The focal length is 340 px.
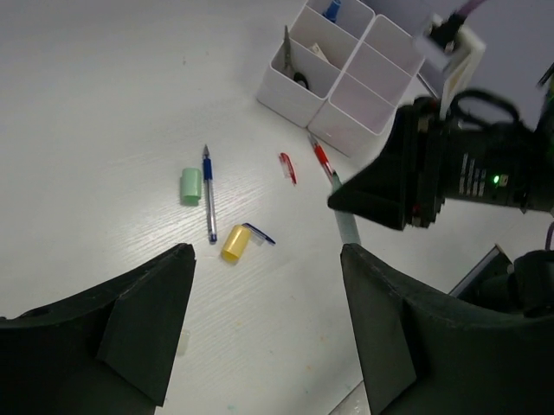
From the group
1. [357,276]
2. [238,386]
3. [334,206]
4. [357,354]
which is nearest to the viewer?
[357,276]

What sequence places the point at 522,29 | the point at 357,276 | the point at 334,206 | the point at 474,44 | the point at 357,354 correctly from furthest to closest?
1. the point at 522,29
2. the point at 357,354
3. the point at 334,206
4. the point at 474,44
5. the point at 357,276

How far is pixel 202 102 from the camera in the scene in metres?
0.485

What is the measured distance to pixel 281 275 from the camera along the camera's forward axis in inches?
16.83

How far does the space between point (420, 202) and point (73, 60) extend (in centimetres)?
46.0

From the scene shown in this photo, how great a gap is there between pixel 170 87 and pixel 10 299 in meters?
0.319

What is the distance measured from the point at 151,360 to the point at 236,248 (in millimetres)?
304

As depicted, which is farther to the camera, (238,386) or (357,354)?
(357,354)

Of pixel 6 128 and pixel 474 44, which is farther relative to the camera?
pixel 6 128

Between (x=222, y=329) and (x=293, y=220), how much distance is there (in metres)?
0.170

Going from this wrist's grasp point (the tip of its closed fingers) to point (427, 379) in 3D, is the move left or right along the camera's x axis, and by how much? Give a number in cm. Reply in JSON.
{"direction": "right", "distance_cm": 3.4}

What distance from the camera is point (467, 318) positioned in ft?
0.212

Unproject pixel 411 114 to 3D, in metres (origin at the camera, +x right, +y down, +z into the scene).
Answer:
(0.096, -0.071, 0.245)

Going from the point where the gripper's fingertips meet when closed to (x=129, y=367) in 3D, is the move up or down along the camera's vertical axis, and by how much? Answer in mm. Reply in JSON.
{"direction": "down", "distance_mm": 24}

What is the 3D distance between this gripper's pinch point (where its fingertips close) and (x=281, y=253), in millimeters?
292

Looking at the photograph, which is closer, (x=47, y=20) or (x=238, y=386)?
(x=238, y=386)

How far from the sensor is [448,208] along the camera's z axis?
58.3 cm

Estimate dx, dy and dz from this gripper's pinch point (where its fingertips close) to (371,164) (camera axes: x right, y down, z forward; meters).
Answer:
(0.085, -0.057, 0.141)

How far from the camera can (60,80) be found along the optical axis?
0.421m

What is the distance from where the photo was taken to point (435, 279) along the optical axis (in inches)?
20.23

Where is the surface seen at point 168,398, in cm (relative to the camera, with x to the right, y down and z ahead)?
(-11.1, 18.5, 33.5)

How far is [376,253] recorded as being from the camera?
49.3 centimetres

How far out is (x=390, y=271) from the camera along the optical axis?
105mm

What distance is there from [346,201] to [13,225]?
0.339m

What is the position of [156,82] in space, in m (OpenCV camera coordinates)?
(-0.172, -0.181, 0.470)

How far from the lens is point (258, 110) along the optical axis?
20.32 inches

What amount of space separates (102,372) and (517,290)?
0.519 metres
